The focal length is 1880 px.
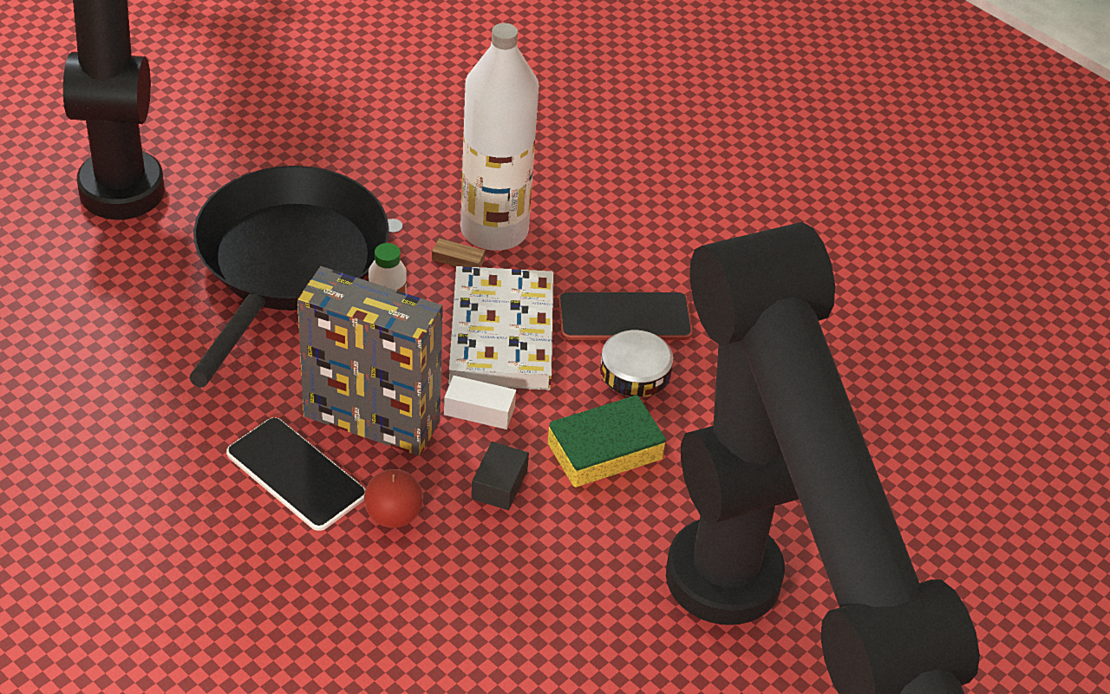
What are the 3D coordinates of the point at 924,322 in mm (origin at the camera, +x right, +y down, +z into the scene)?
(461, -31, 2341)

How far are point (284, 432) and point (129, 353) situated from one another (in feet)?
0.753

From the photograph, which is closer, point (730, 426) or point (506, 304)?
point (730, 426)

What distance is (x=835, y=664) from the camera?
1672 millimetres

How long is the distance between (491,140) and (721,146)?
426mm

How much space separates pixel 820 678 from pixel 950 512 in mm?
287

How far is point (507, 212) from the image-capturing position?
2.339 meters

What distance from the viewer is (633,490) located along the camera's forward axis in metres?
2.125

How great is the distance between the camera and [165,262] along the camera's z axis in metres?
2.331

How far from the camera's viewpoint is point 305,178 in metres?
2.405

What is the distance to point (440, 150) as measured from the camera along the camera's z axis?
2.509 meters

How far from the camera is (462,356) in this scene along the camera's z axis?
2.217m

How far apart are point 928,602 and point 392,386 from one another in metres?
0.689

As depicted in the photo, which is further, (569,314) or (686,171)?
(686,171)

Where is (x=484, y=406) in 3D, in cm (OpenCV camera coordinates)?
(-8.1, 6.8, 215.8)

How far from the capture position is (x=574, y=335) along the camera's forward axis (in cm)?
227.7
